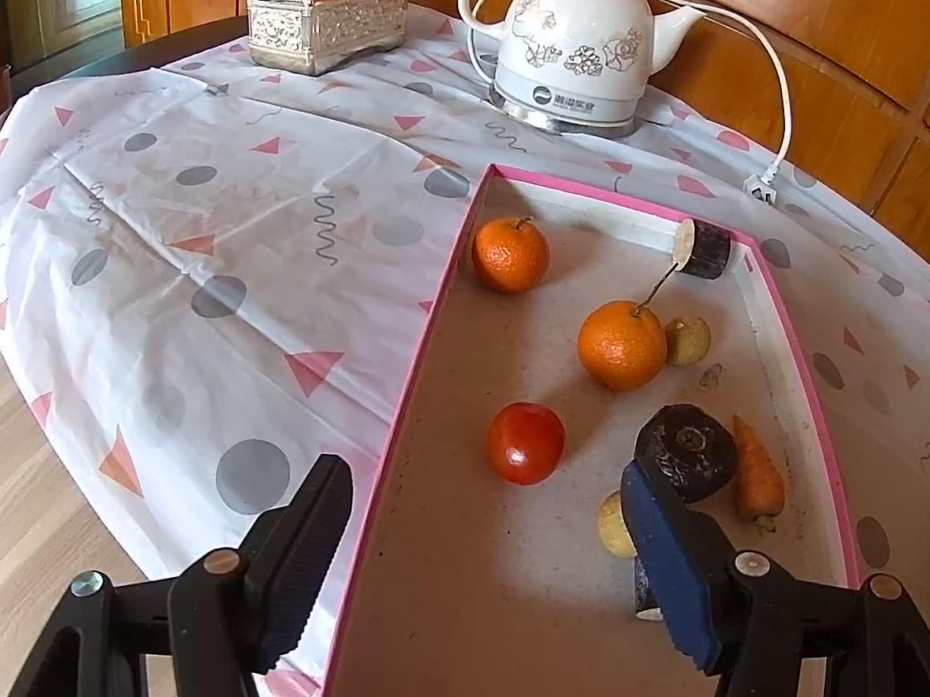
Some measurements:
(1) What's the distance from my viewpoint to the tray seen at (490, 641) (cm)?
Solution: It's roughly 13.9 cm from the lens.
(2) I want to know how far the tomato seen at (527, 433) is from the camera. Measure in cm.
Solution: Maybe 17.2 cm.
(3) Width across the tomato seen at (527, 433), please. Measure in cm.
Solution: Around 2.8 cm across.
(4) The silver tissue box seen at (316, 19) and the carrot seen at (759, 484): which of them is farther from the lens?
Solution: The silver tissue box, I'd say.
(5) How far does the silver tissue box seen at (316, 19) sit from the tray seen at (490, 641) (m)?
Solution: My estimate is 0.533 m.
